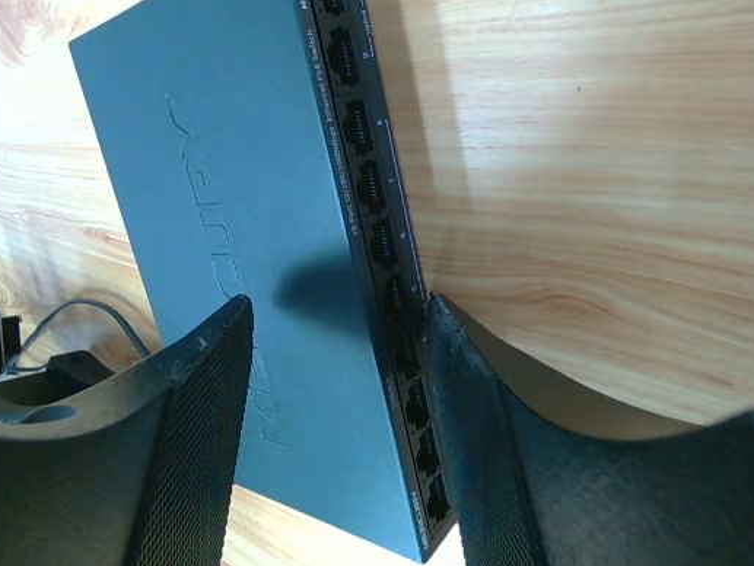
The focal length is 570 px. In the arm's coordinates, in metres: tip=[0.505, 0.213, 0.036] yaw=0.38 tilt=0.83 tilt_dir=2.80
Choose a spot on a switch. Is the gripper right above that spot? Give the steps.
Switch: pixel (234, 219)
Spot straight below the gripper: (340, 306)
Error right in the picture: about -0.029 m
Error up in the picture: about 0.020 m
Picture right, in the arm's axes = (cos(yaw), sin(yaw)) = (cos(0.38), sin(0.38)) = (0.929, 0.371)
Picture up, in the arm's axes = (-sin(yaw), cos(yaw)) = (-0.371, 0.929)
Move = error right * picture right + error up * picture up = -0.029 * (0.929, 0.371) + 0.020 * (-0.371, 0.929) = (-0.034, 0.008) m
New position = tip + move = (0.505, 0.213) + (-0.034, 0.008) = (0.471, 0.221) m
Length of the move = sqrt((-0.034)^2 + 0.008^2) = 0.035 m
Lined up (within 0.02 m)? 0.035 >= 0.02, so no
